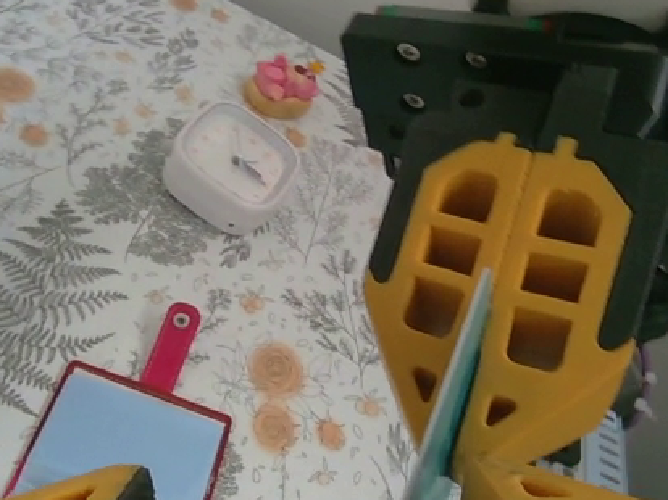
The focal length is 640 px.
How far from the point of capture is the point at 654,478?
19.92 inches

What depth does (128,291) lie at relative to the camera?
414mm

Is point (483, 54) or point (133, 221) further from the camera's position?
point (133, 221)

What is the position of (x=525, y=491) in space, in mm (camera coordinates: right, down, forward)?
(24, 31, 82)

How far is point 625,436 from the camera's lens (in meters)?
0.521

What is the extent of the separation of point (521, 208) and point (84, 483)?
3.50 inches

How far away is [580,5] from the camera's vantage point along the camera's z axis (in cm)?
14.3

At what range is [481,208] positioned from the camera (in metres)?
0.135

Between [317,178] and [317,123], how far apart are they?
7.3 centimetres

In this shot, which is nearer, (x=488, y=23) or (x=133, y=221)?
(x=488, y=23)

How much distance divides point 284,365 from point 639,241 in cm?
33.6

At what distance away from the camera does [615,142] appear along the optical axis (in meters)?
0.121

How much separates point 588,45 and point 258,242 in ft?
1.216

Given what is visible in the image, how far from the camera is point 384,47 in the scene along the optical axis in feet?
0.482

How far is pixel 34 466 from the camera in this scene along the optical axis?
0.321m

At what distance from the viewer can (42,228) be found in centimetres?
41.6

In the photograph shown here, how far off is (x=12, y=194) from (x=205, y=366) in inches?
7.09

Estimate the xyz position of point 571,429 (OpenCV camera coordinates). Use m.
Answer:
(0.044, 0.033, 0.120)

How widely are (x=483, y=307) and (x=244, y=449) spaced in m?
0.299

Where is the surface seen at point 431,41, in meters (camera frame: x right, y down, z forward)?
(0.021, -0.046, 0.142)

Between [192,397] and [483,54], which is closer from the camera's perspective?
[483,54]

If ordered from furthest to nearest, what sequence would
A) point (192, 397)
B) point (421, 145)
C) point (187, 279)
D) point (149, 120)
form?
point (149, 120) → point (187, 279) → point (192, 397) → point (421, 145)

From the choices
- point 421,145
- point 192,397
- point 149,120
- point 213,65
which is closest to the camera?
point 421,145
